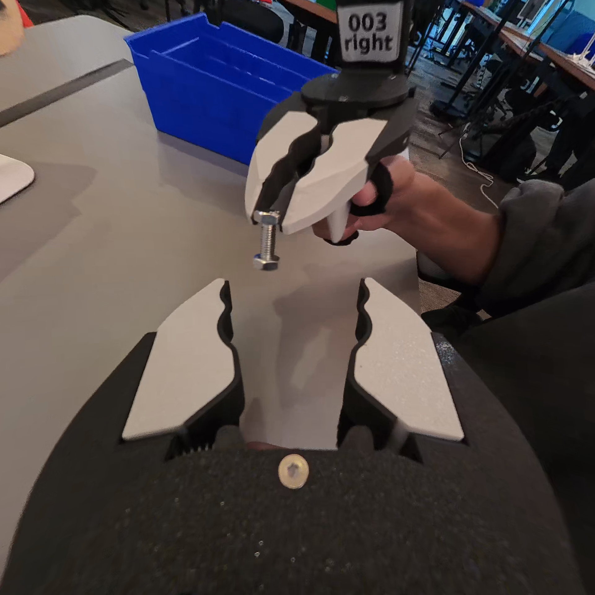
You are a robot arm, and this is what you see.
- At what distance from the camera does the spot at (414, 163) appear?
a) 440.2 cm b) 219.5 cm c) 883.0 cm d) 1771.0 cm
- b
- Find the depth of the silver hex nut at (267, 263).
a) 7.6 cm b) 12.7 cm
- b
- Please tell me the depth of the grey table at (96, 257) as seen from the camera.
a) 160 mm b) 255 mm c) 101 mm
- b
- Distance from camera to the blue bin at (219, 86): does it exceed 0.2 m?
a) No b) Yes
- b
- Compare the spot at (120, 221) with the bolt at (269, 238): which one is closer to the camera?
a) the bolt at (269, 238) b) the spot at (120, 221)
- a
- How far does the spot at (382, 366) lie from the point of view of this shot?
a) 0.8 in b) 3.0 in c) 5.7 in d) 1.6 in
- b
